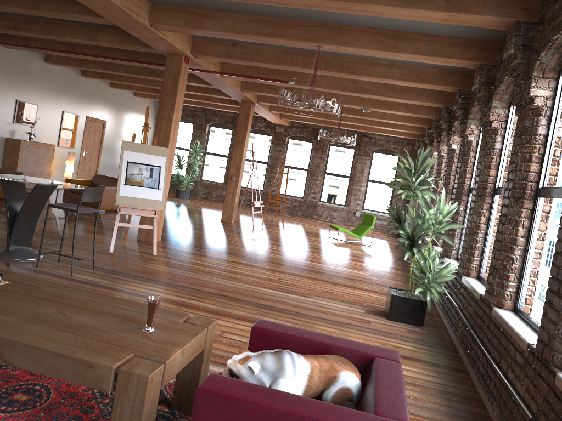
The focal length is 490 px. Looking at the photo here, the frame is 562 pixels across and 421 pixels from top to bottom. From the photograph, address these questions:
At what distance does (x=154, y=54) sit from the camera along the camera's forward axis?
31.2 ft

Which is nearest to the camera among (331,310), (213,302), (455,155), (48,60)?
(213,302)

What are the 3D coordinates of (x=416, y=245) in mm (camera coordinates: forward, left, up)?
(5551, -1551, -654)

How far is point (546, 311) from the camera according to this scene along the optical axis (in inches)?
116

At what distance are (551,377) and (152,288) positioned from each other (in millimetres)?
3952

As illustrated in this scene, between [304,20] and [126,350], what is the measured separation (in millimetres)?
4738

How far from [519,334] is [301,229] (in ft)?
33.9

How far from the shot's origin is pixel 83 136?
13653 millimetres

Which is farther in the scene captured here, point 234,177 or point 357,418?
point 234,177

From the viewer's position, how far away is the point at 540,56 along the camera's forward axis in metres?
3.88

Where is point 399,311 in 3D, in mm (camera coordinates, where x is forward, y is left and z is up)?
(5676, -1381, -1438)

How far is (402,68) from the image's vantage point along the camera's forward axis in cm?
717

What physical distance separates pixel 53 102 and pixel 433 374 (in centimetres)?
1129

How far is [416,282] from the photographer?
5815 mm

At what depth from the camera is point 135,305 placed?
9.78ft

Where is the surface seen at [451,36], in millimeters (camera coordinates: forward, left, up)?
(5638, -1982, 1760)

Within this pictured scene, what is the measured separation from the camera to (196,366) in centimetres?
283

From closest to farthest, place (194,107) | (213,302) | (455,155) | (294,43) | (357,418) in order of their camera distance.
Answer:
1. (357,418)
2. (213,302)
3. (294,43)
4. (455,155)
5. (194,107)

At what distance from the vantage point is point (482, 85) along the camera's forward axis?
5.59 metres

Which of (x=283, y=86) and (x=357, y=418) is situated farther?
(x=283, y=86)

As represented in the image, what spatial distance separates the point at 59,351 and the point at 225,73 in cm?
695

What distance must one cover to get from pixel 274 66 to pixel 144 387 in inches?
245

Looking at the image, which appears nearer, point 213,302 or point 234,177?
point 213,302
